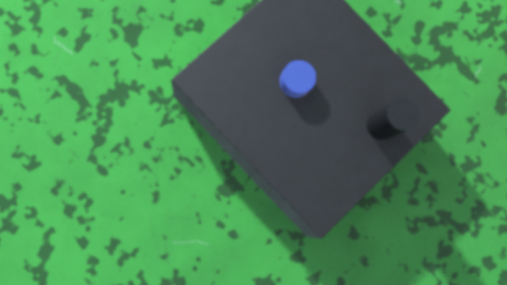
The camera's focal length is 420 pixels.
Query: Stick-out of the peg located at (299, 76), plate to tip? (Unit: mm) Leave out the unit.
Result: 8
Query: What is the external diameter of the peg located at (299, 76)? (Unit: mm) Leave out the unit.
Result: 16
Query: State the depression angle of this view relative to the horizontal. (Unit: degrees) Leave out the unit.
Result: 77
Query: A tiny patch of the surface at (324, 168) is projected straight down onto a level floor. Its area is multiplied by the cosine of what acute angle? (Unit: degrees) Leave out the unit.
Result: 0
